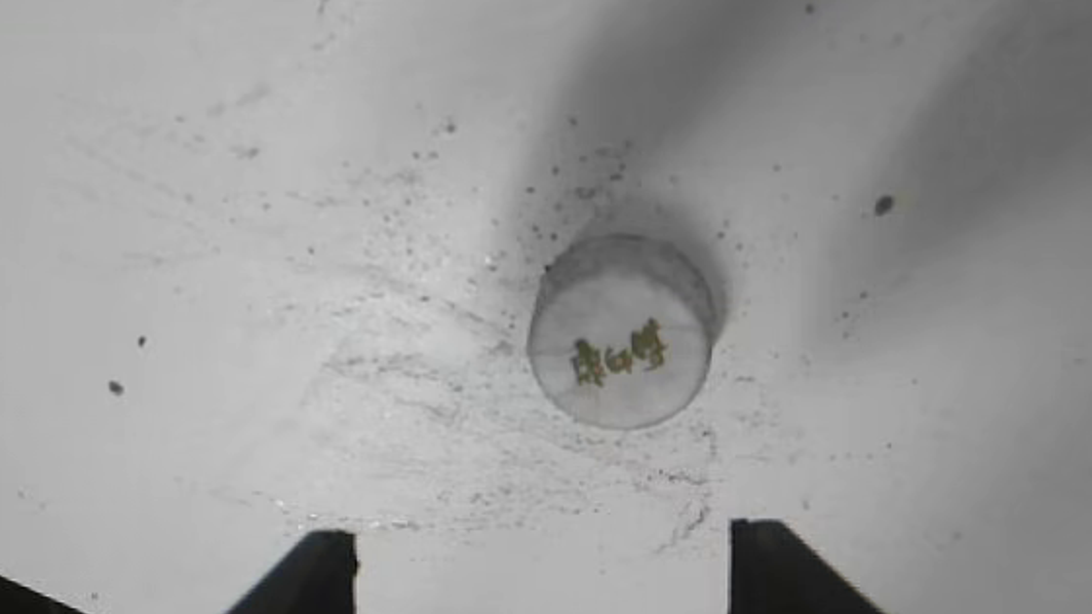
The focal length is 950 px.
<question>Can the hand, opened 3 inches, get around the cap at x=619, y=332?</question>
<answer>yes</answer>
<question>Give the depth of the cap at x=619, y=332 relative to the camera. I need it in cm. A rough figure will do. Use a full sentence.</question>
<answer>The cap at x=619, y=332 appears at a camera distance of 15 centimetres.</answer>
